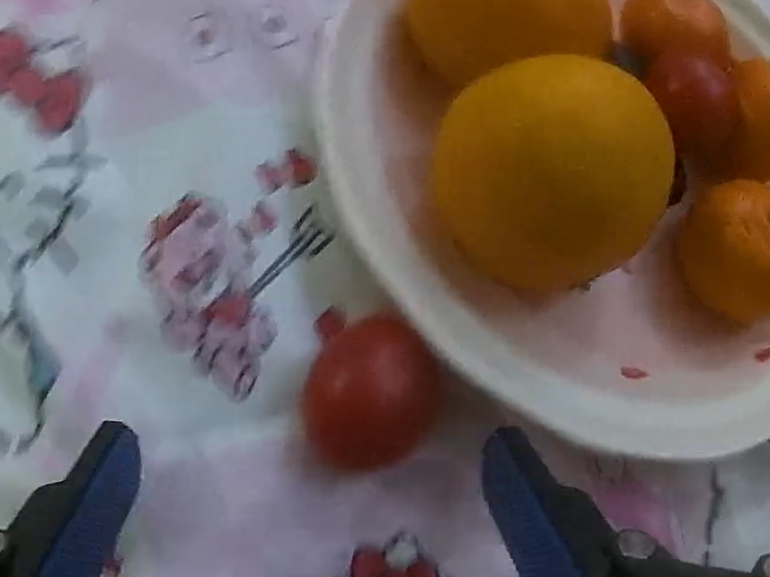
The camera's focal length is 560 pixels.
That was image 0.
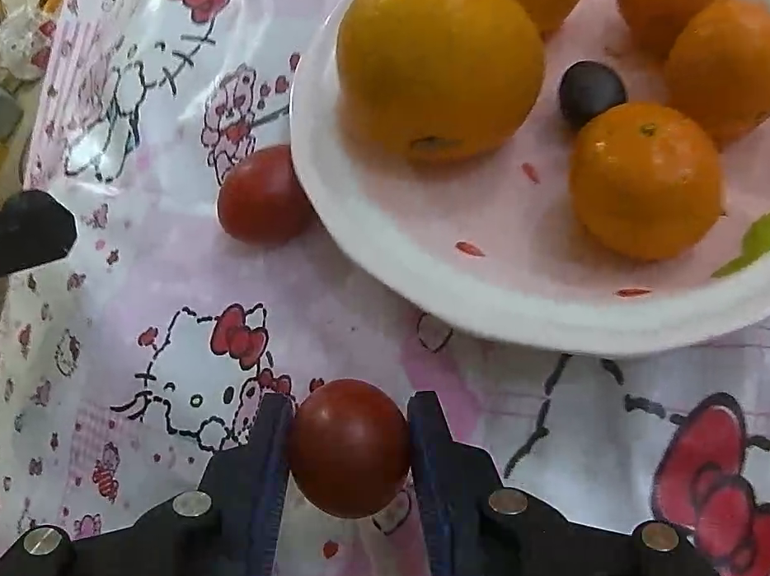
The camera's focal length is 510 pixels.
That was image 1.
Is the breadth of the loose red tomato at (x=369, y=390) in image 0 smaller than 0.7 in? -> nope
